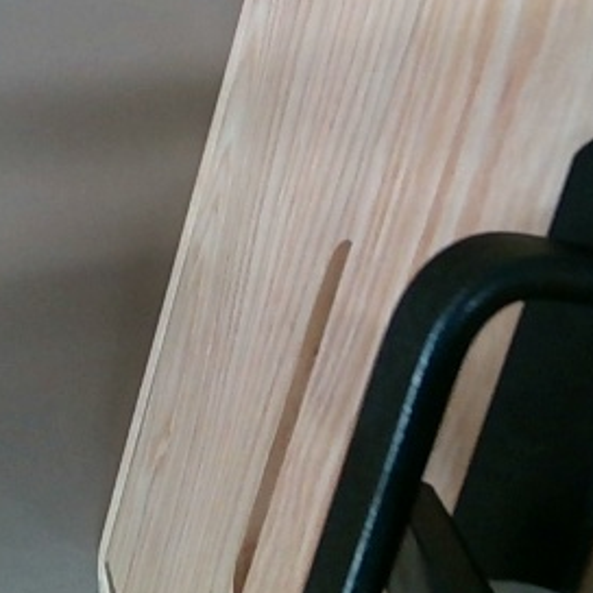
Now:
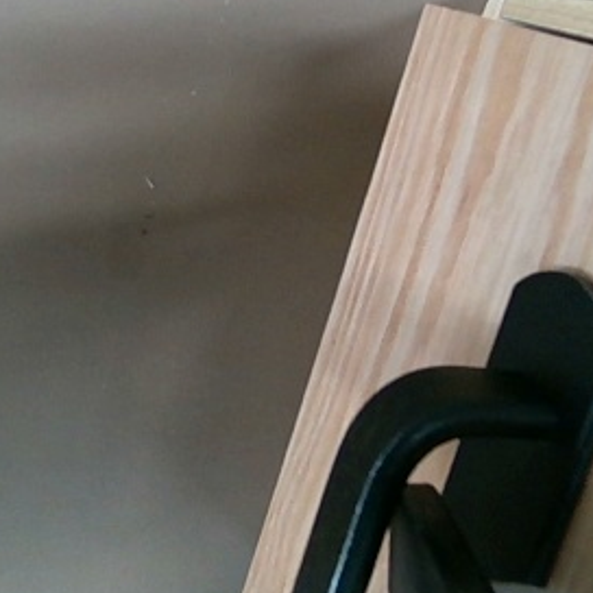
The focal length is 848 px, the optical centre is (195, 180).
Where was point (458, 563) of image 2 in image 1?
on the gripper
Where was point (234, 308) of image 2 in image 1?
out of view
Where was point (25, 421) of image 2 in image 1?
out of view
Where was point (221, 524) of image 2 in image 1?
out of view
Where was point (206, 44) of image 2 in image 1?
out of view
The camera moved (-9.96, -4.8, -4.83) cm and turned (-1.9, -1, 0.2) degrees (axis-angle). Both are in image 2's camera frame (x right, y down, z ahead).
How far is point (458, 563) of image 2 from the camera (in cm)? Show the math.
Same point in image 1: it moves with the camera, so can't triangulate
Depth ≈ 11.9 cm
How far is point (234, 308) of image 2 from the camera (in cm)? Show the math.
Same point in image 1: out of view, so can't triangulate
Depth ≈ 41.5 cm
